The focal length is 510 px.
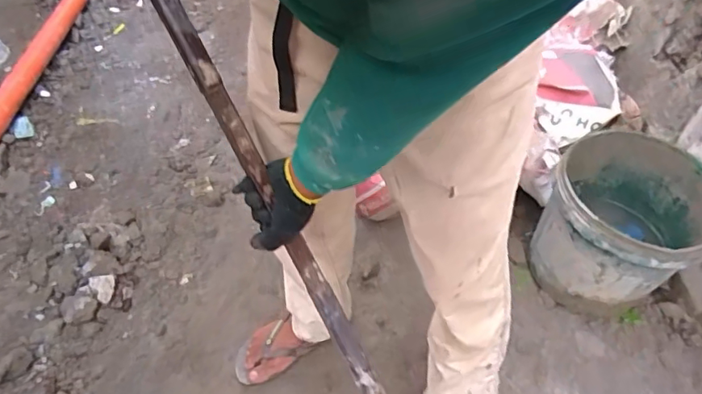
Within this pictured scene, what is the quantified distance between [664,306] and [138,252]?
1271 mm

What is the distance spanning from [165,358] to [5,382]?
34.1cm

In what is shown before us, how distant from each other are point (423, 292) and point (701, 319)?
2.020ft

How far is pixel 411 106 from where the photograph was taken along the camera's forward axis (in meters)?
0.38

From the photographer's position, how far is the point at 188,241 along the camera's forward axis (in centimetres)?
133.3

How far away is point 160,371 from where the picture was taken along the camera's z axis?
112.6cm

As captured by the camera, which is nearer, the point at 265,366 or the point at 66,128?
the point at 265,366

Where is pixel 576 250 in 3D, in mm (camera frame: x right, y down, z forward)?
(460, 106, 1112)

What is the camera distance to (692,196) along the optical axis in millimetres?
1140

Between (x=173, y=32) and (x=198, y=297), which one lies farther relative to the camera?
(x=198, y=297)

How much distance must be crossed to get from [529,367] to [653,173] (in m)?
0.51

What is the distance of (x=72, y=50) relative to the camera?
1.92m

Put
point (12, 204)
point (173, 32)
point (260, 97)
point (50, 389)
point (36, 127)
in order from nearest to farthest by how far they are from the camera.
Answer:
point (173, 32) < point (260, 97) < point (50, 389) < point (12, 204) < point (36, 127)

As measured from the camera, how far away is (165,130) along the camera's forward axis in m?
1.62

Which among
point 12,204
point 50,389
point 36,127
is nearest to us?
point 50,389

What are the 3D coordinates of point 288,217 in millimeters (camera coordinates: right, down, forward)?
(-80, 24, 638)

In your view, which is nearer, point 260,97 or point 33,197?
point 260,97

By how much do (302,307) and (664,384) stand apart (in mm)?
800

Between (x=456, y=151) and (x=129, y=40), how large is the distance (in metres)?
1.82

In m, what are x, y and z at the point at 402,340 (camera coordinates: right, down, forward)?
(0.108, 0.314, 1.180)

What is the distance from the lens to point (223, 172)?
1.54 meters

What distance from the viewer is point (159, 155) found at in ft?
5.09

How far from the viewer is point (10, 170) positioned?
4.764ft
